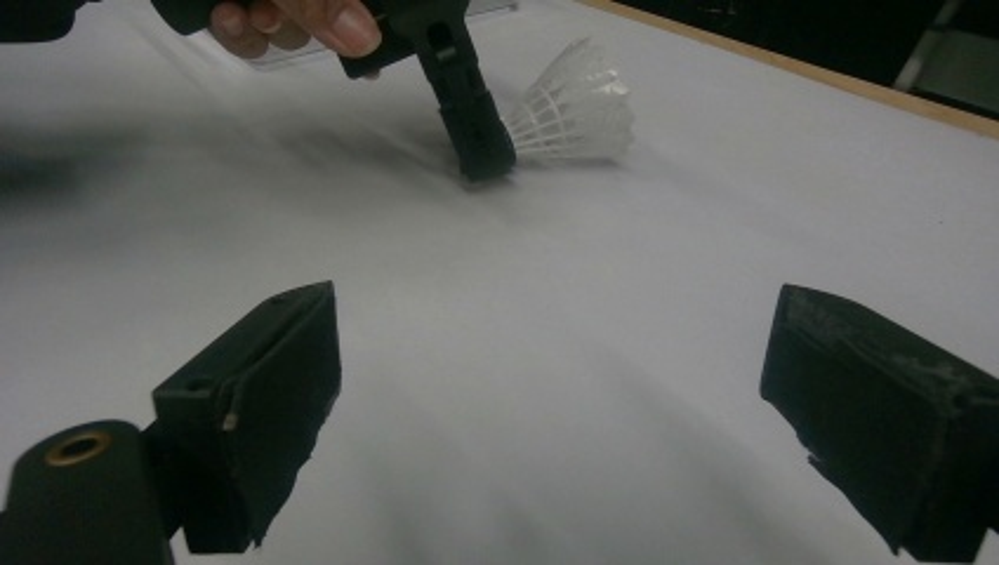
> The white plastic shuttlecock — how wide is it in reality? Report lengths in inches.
2.1 inches
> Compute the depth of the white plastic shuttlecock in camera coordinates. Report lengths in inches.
9.8 inches
